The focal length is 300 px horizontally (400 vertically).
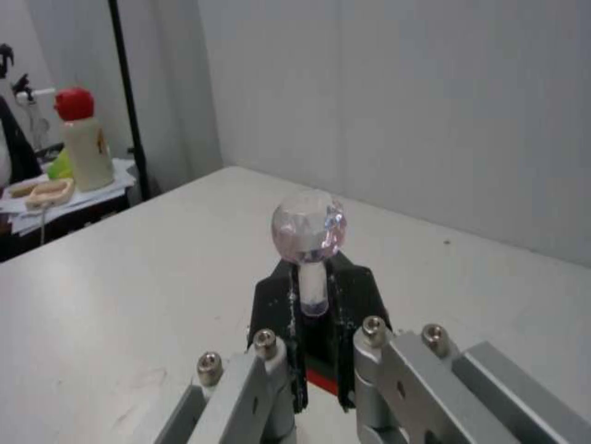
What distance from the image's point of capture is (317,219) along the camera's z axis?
9.9 cm

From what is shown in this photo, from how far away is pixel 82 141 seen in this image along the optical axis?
0.744 meters

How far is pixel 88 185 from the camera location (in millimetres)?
774
